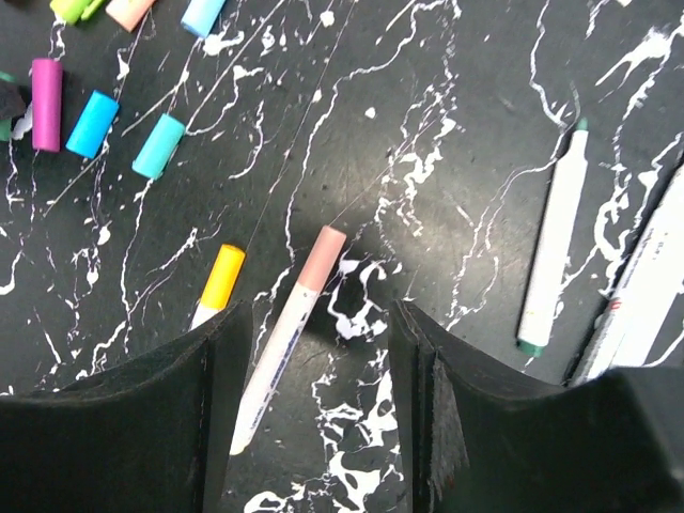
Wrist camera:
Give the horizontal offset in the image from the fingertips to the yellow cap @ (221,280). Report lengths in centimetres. Approximately 4.9 centimetres to the left.
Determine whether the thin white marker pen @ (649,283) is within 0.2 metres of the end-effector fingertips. Yep.
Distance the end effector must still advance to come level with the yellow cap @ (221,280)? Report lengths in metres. About 0.039 metres.
